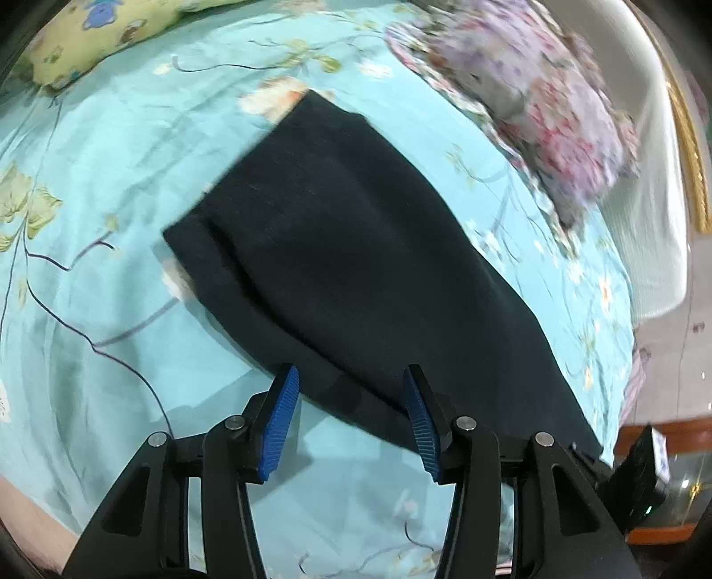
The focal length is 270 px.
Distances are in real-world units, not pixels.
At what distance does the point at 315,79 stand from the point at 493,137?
9.54 inches

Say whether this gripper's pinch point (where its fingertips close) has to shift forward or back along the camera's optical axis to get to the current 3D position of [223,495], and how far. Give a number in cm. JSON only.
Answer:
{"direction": "back", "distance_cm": 8.4}

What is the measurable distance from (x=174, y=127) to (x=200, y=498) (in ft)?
0.70

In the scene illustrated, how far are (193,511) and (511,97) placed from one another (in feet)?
1.63

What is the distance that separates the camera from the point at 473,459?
0.06 metres

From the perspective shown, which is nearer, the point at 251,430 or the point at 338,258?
the point at 251,430

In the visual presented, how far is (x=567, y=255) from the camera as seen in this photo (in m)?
0.36

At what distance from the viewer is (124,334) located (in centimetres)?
9.9

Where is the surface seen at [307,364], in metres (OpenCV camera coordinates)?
(-0.023, 0.033, 0.136)

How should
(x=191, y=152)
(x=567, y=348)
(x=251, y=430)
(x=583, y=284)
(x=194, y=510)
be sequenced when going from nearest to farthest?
(x=251, y=430) → (x=194, y=510) → (x=191, y=152) → (x=567, y=348) → (x=583, y=284)

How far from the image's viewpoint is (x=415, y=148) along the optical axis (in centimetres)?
21.2

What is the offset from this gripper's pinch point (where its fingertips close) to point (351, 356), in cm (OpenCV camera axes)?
(0.0, -0.5, 1.1)

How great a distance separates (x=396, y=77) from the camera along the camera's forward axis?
219 mm

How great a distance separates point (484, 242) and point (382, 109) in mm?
156

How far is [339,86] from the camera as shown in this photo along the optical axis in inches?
7.15

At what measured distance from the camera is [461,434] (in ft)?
0.22

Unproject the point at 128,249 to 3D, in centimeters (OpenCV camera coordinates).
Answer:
(-11.3, -2.5, 10.4)

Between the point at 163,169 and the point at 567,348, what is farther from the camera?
the point at 567,348

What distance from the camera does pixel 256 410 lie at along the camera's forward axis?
0.266ft

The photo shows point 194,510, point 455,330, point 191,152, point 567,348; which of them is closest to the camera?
point 194,510

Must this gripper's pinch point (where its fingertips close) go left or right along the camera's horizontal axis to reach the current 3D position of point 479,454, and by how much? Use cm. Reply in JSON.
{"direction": "right", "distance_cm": 3.4}

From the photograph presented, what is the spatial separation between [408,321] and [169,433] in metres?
0.15

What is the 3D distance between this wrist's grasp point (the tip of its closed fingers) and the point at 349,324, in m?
0.02

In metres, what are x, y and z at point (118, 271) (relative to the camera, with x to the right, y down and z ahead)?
(-0.117, -0.014, 0.100)

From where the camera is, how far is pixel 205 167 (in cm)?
13.0
